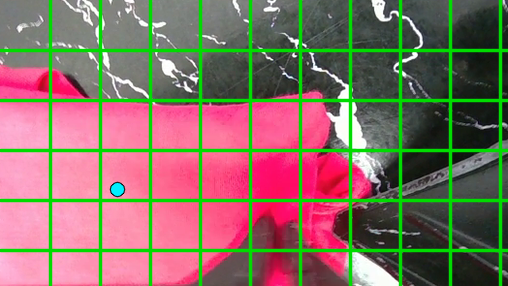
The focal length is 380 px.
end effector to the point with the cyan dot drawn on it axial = 0.8 centimeters.
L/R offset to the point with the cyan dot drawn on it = Left 6.1 centimeters.
